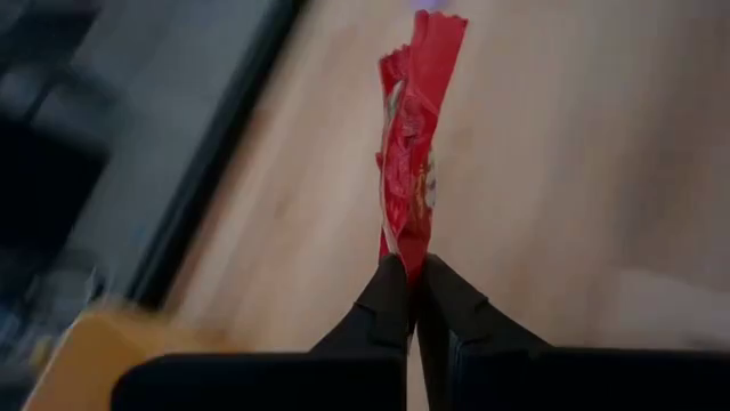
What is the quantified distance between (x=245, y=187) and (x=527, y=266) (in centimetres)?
19.1

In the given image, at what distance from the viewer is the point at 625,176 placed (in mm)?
165

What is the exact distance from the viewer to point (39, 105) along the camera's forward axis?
7.038 feet

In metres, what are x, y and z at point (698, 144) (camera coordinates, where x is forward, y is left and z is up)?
(0.157, -0.142, 0.028)

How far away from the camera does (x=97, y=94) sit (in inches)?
89.04

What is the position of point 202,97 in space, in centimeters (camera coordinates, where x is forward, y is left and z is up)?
(178.3, 80.0, 54.1)

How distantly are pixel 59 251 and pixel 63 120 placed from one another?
2.922 ft

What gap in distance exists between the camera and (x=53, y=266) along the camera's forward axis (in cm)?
180.0

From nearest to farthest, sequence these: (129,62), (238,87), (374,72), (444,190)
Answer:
(444,190)
(374,72)
(238,87)
(129,62)

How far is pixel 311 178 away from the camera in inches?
9.49

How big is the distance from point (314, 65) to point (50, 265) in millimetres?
2197

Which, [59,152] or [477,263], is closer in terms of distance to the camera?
[477,263]

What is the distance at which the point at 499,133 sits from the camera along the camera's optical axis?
0.197 meters

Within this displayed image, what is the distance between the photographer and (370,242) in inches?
8.20

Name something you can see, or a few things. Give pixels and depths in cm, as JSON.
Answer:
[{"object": "red candy packet", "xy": [415, 148], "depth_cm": 10.0}, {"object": "table", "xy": [570, 171], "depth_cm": 17.6}]

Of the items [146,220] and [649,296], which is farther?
[146,220]

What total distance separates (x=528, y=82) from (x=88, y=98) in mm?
2840

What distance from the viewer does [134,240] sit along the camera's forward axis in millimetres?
1645
